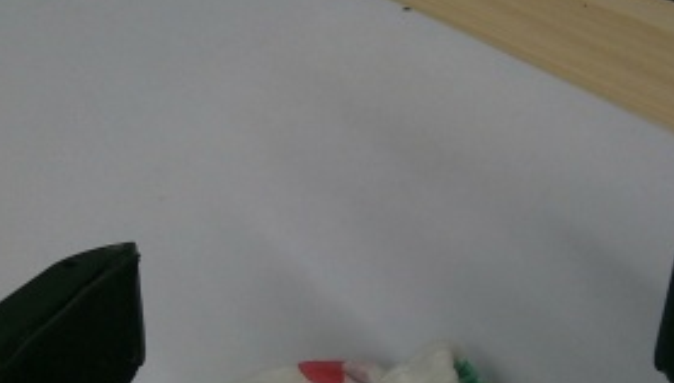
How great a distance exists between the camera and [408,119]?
19.0 centimetres

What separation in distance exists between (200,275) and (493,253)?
0.291 feet

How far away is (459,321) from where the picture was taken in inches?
5.54

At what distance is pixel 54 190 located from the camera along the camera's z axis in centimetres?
19.4

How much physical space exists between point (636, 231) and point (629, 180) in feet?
0.062

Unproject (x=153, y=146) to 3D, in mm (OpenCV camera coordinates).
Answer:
(-69, -17, 200)

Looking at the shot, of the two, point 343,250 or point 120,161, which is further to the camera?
point 120,161

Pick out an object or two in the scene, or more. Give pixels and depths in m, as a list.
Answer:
- pale wooden strip [621,39]: 0.233 m

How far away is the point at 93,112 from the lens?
21.8 cm

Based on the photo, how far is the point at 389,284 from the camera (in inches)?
5.93

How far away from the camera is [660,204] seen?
0.154 meters

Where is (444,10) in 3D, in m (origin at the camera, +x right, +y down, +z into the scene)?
(0.053, -0.089, 0.263)

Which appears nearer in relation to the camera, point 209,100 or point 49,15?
point 209,100

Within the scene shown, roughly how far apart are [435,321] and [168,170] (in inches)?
4.30

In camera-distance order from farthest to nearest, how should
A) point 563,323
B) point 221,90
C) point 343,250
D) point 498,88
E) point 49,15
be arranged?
1. point 49,15
2. point 221,90
3. point 498,88
4. point 343,250
5. point 563,323

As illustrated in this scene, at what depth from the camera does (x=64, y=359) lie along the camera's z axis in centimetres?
6.3

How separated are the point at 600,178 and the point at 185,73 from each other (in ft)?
0.540

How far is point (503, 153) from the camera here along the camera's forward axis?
0.573ft
